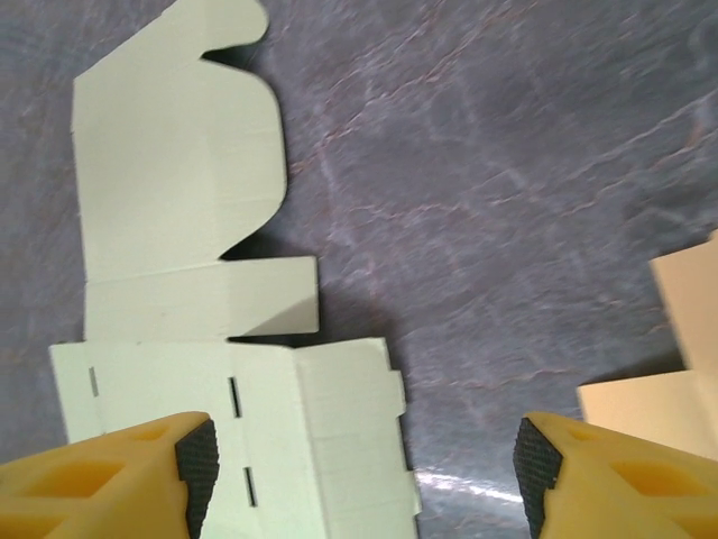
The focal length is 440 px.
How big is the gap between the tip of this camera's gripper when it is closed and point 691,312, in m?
0.092

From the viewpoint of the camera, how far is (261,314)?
0.682 feet

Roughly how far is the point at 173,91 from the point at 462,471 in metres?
0.233

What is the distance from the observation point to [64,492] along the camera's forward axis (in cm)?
6.9

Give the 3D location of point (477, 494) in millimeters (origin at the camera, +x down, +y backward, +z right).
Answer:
(90, -172, 45)

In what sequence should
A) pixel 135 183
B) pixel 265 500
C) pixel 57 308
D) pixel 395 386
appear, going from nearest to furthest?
pixel 395 386 < pixel 265 500 < pixel 135 183 < pixel 57 308

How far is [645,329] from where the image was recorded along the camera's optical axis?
0.449 feet

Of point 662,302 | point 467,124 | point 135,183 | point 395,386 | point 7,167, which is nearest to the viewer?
point 662,302

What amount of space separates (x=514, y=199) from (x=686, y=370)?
0.075m

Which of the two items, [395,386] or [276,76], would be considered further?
[276,76]

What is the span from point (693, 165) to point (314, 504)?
0.610 feet

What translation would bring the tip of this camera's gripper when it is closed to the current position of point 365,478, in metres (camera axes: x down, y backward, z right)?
(0.056, -0.093, 0.000)

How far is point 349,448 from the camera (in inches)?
7.29

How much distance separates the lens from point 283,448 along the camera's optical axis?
0.193 m

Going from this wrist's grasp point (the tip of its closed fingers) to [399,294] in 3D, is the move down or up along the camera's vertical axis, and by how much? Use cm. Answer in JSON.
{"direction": "up", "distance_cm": 2.3}

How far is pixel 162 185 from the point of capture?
242 millimetres

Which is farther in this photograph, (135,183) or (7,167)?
(7,167)

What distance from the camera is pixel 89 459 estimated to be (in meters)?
0.070

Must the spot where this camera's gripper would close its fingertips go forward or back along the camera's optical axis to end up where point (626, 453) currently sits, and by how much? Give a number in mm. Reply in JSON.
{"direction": "back", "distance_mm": 23}

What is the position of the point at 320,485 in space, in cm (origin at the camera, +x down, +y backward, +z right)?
(9.3, -18.4, -1.8)

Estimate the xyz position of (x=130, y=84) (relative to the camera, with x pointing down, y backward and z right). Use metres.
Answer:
(-0.107, -0.258, -0.138)

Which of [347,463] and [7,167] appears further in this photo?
[7,167]

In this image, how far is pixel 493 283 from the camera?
163 millimetres

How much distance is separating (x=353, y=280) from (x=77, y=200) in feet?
0.859

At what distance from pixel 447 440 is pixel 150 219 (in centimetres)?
19.7

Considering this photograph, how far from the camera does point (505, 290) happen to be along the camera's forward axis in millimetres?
160

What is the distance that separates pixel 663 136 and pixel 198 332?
0.211 m
